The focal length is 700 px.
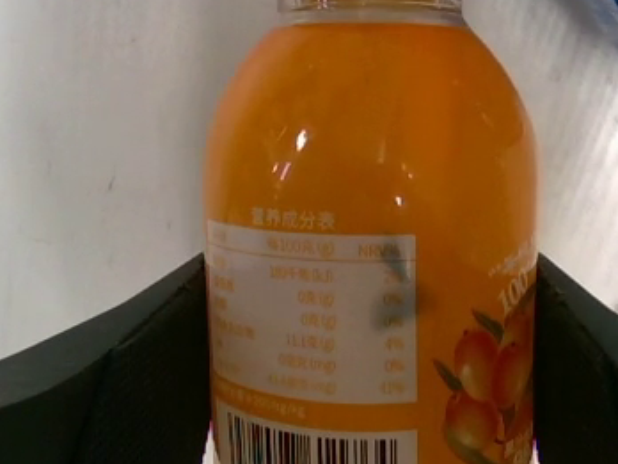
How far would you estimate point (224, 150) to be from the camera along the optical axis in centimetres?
11.2

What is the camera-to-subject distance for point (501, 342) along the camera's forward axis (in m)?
0.11

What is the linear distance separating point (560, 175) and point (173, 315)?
0.11 metres

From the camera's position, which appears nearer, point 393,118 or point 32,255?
point 393,118

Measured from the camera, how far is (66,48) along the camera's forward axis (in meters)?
0.18

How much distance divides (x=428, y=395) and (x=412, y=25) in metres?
0.06

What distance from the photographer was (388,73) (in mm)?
102

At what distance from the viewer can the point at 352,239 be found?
10.0 cm

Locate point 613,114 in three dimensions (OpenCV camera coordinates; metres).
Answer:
(0.077, -0.029, 0.166)

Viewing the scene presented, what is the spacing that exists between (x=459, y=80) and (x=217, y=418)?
0.07m

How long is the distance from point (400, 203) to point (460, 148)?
0.01 meters

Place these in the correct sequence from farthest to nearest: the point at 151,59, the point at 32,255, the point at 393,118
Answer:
the point at 32,255 → the point at 151,59 → the point at 393,118

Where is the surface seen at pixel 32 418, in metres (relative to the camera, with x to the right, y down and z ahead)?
(-0.027, 0.018, 0.073)

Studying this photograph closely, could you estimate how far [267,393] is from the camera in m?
0.11

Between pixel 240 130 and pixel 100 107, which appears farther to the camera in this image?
pixel 100 107

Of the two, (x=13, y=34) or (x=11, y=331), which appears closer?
(x=13, y=34)

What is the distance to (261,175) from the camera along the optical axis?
0.10 m

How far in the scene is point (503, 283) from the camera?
10.7 cm

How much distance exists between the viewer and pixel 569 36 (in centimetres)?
15.9

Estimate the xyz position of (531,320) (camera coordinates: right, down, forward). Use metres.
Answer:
(0.036, 0.014, 0.109)

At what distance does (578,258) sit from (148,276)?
12.3 cm

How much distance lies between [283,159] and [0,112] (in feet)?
0.41

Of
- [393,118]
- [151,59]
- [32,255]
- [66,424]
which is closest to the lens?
[66,424]
